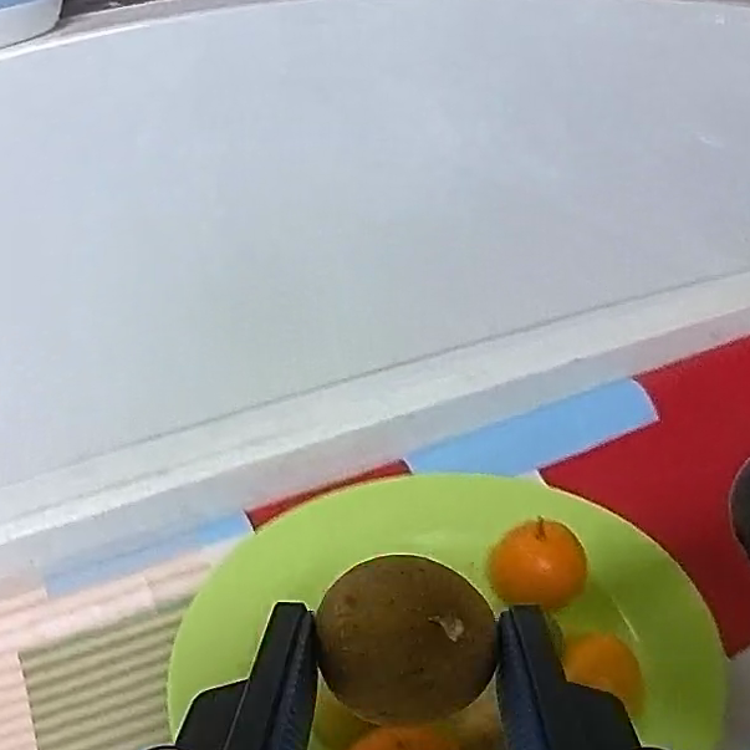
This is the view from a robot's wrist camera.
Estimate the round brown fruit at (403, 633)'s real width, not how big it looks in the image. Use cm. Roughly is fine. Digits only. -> 3
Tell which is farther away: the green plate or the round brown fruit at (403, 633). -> green plate
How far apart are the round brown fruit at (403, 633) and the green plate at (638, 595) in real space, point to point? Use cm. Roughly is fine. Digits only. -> 23
